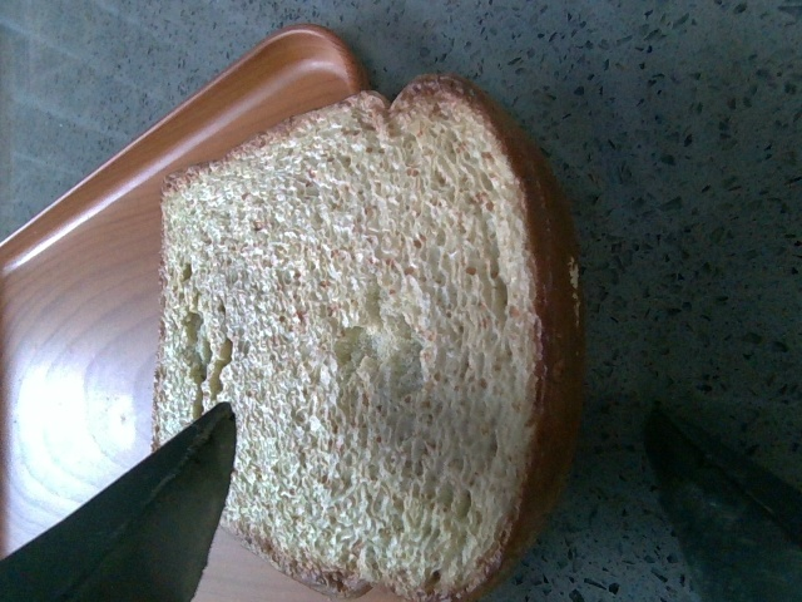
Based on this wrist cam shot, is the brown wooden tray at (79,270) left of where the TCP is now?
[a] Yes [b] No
a
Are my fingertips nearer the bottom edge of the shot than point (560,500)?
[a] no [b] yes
a
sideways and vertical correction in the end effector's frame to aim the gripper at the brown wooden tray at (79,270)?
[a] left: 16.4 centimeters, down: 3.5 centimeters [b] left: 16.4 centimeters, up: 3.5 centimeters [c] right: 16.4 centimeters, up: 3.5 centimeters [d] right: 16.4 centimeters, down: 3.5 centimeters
a
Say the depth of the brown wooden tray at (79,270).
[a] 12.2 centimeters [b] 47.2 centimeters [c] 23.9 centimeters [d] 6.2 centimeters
c
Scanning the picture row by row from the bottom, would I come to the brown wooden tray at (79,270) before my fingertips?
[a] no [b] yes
a
